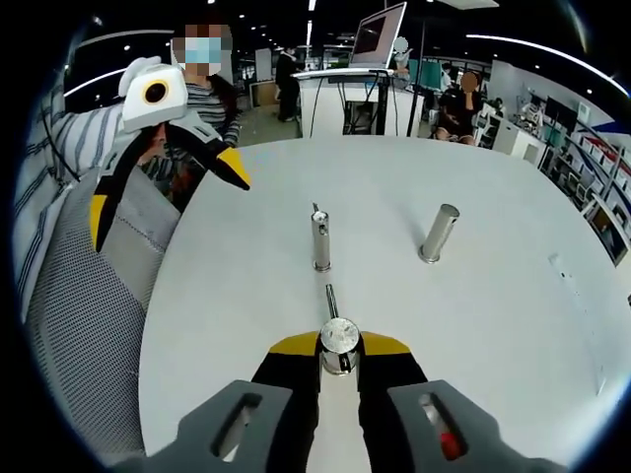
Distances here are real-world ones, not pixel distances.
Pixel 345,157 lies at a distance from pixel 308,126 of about 1733 millimeters.
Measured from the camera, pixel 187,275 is 191 millimeters away.
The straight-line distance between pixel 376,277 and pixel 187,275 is 201 millimeters.
